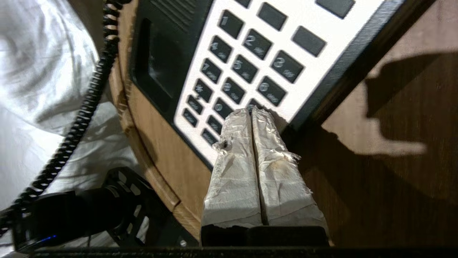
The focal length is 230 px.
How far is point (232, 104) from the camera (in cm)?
14.0
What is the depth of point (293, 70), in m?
0.11
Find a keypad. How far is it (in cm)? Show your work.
Pixel: (247, 68)
Edge pixels: (234, 60), (254, 76)
Size in pixels = sqrt((254 - 234)^2 + (76 - 60)^2) = 26 px
Real size ≈ 1.5 cm
Distance = focal length * real size / size in pixels = 230 * 1.5 / 26 = 13.3 cm
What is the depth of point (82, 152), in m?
0.49
